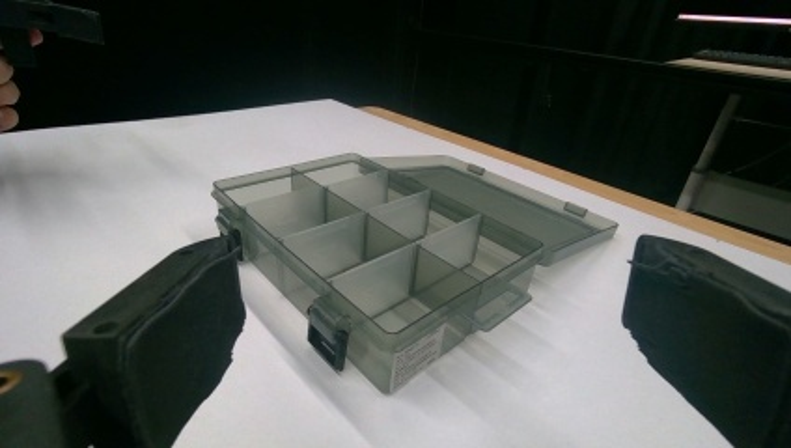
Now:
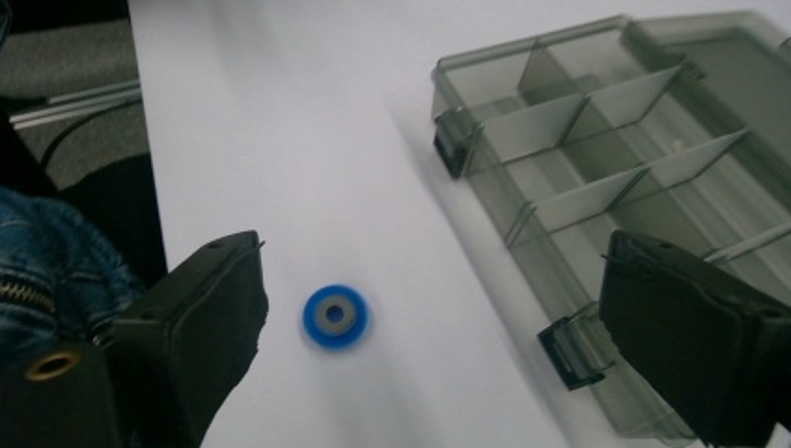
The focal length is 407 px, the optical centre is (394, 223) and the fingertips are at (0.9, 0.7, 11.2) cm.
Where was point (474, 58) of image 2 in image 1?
[245, 181]
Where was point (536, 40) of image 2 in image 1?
[291, 168]
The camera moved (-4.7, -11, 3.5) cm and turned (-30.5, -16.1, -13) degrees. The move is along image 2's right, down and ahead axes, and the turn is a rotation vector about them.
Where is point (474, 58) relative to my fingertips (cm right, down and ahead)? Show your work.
Match in image 1: (245, 181)
Lens distortion: small
Corrected for the turn = (245, 181) rotated by (30.5, 16.1, 13) degrees = (390, -93)
Parallax in y = -93 - 58 = -151 px
Pixels from centre = -93 - 223 = -316 px
Depth = (focal length * move down - pixels from centre * move ahead) / parallax = (407 * (-11) - (-316) * 3.5) / (-151) = (-4477 - (-1106)) / (-151) = -3371 / (-151) = 22.3 cm
Right of the camera = (x - centre x) * depth / focal length = (474 - 394) * 22.3 / 407 = 4.4 cm
Down from the camera = (y - centre y) * depth / focal length = (58 - 223) * 22.3 / 407 = -9.0 cm
Offset = (right, down, depth) - fingertips = (4.4, -9.0, 22.3) - (0.9, 0.7, 11.2) = (3.5, -9.7, 11.1) cm
Between the fingers? no
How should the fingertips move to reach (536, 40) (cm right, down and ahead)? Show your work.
Match in image 1: (291, 168)
Lens distortion: small
Corrected for the turn = (291, 168) rotated by (30.5, 16.1, 13) degrees = (446, -106)
Parallax in y = -106 - 40 = -146 px
Pixels from centre = -106 - 223 = -329 px
Depth = (focal length * move down - pixels from centre * move ahead) / parallax = (407 * (-11) - (-329) * 3.5) / (-146) = (-4477 - (-1151.5)) / (-146) = -3325.5 / (-146) = 22.8 cm
Right of the camera ~ 8.0 cm
Down from the camera ~ -10.4 cm
Offset = (right, down, depth) - fingertips = (8.0, -10.4, 22.8) - (0.9, 0.7, 11.2) = (7.1, -11.1, 11.6) cm
Between the fingers? no
